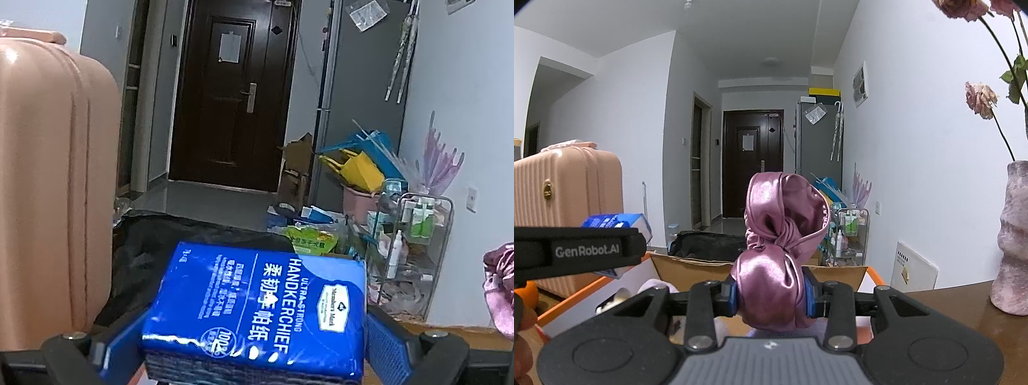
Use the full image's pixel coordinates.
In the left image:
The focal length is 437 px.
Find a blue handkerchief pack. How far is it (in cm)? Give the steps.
Pixel: (260, 313)
Endpoints: (147, 312), (363, 337)
Size in the image = sqrt((363 - 147)^2 + (337 - 312)^2) = 217 px
Physical size: about 6.7 cm
Distance from the camera = focal length * physical size / size in the image = 437 * 6.7 / 217 = 13.5 cm
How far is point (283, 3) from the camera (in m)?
4.153
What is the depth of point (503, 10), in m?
1.331
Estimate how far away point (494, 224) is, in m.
1.359
